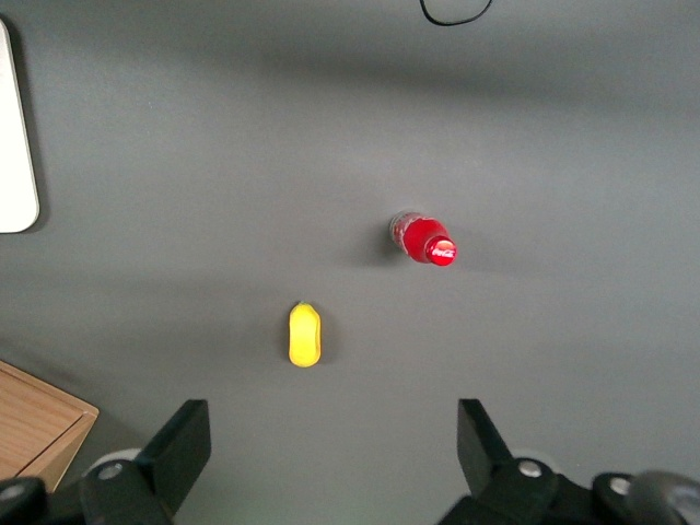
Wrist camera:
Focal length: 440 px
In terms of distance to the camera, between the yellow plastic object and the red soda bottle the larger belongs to the yellow plastic object.
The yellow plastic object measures 4 centimetres across.
